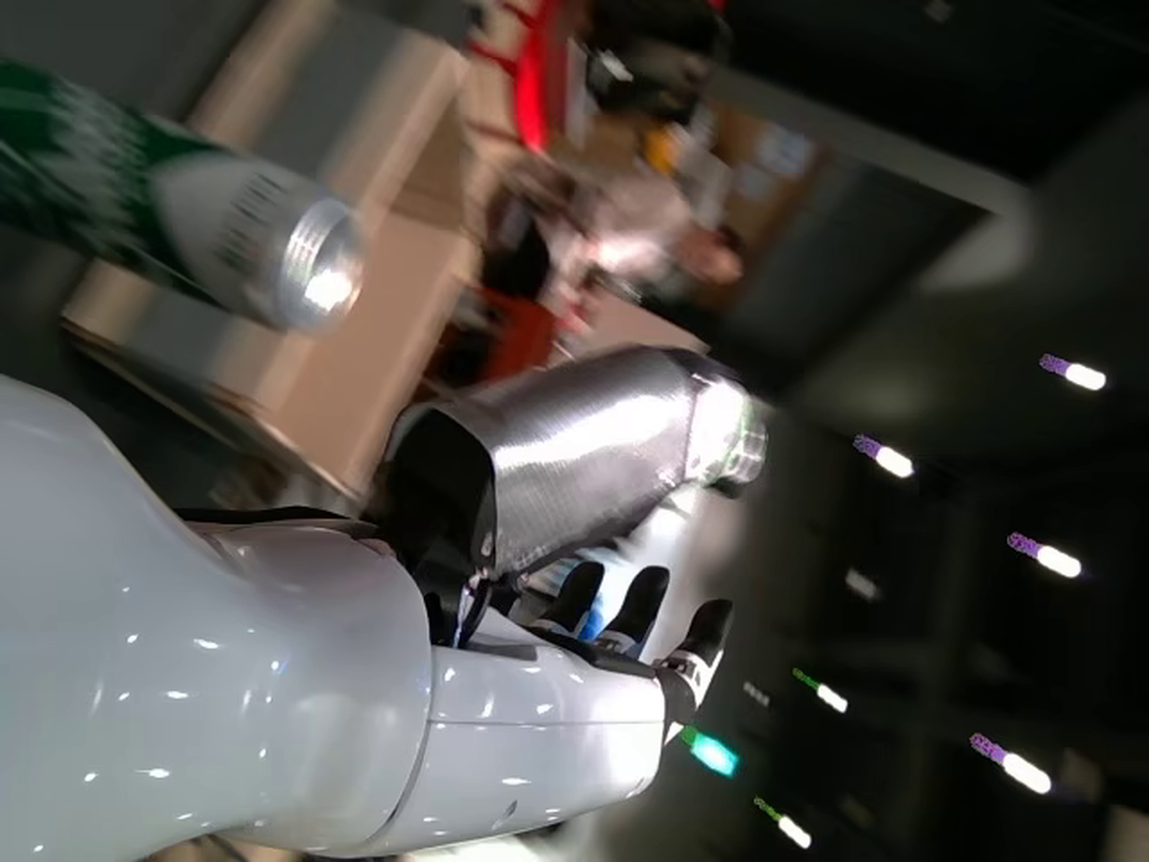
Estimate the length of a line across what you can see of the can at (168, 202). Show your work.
Real size ≈ 4.6 cm
Edges: (141, 274), (195, 135)
Size in the image = √((195 − 141)² + (274 − 135)²) = 149 px
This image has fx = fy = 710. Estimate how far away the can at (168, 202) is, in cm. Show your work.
Depth = focal length × real size ÷ size in the image = 710 × 4.6 ÷ 149 = 21.9 cm
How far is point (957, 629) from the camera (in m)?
4.653
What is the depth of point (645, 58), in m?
1.821
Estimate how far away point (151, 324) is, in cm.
30.9
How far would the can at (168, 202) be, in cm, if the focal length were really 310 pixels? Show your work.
Depth = focal length × real size ÷ size in the image = 310 × 4.6 ÷ 149 = 9.6 cm
